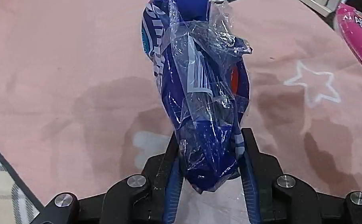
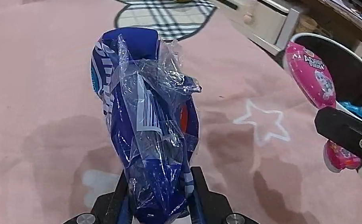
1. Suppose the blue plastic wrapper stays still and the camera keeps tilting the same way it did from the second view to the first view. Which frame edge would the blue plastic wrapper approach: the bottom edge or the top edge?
The top edge.
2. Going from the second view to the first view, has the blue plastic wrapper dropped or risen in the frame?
Risen.
